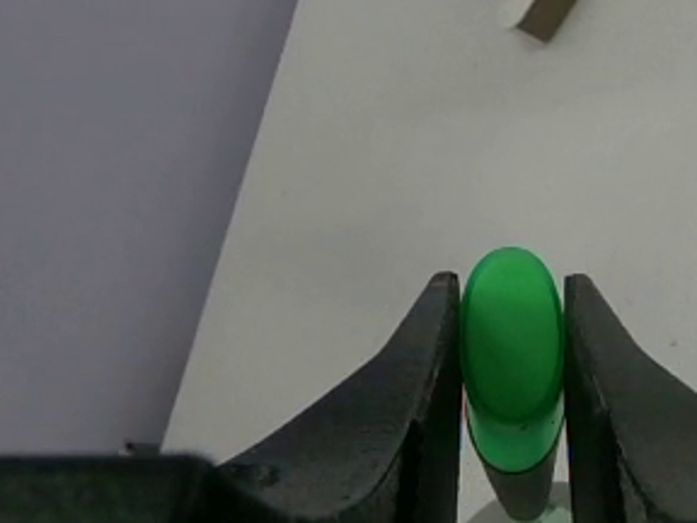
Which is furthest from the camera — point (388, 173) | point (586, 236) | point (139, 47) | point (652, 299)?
point (139, 47)

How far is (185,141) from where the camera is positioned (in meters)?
0.84

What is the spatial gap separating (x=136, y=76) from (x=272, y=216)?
0.574 ft

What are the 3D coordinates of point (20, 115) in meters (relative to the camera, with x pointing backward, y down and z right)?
(-0.772, -0.113, -0.247)

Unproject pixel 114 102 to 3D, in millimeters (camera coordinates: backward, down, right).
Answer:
(-804, -129, -186)

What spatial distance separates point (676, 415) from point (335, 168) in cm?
59.9

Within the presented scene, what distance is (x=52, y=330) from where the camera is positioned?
806mm

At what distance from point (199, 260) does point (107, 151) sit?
0.12 m

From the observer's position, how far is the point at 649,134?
0.43m

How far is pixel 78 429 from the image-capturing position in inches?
32.53

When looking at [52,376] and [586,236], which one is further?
[52,376]

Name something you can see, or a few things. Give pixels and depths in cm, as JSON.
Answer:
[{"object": "highlighter", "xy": [511, 347], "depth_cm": 12.5}]

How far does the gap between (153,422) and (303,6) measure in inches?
14.61

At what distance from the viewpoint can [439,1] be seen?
2.039ft

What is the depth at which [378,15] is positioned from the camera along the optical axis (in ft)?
2.25

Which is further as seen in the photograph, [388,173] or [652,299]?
[388,173]

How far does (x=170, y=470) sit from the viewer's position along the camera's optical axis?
0.123ft

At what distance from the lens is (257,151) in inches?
31.72
